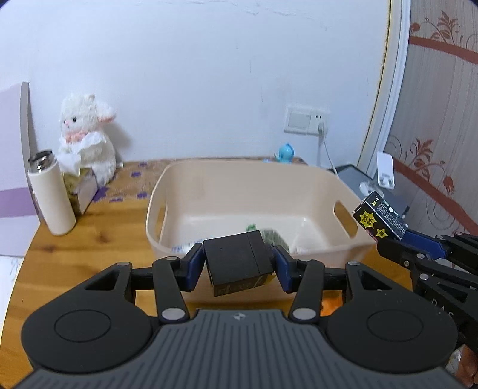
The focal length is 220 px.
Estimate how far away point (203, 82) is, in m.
0.537
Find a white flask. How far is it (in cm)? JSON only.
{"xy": [51, 194], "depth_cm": 28.4}
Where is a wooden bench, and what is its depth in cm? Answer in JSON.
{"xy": [90, 242], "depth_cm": 32.9}
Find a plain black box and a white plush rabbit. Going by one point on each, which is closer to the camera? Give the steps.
Plain black box: at (237, 261), depth ≈ 13.5 cm
White plush rabbit: at (87, 134), depth ≈ 41.0 cm
Comparison: 13.5 < 41.0
Closer: plain black box
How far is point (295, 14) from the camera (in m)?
0.473
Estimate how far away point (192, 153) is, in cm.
64.8
